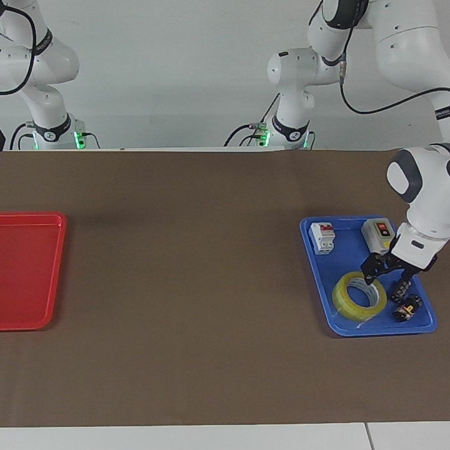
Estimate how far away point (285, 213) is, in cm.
110.9
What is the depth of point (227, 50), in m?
1.629
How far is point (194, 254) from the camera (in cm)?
102.3
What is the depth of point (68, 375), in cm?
83.7
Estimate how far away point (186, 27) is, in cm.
155.1
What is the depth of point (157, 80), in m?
1.740
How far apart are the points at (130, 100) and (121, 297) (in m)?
1.166
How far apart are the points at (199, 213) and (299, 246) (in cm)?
29.1
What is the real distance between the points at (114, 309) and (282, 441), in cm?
45.8
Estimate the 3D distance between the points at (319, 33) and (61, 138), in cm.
84.6
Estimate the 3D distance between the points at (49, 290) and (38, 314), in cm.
6.2
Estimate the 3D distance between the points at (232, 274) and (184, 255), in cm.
13.5
